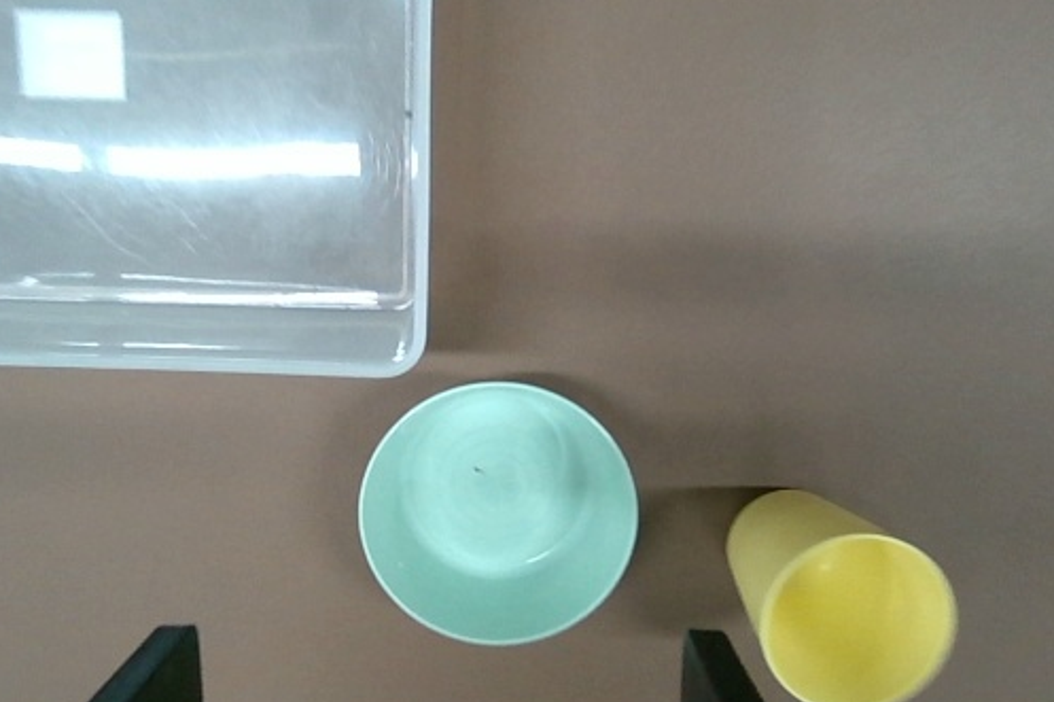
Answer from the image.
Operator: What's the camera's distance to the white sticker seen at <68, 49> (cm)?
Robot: about 35.6cm
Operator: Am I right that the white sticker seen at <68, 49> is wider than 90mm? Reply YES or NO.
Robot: NO
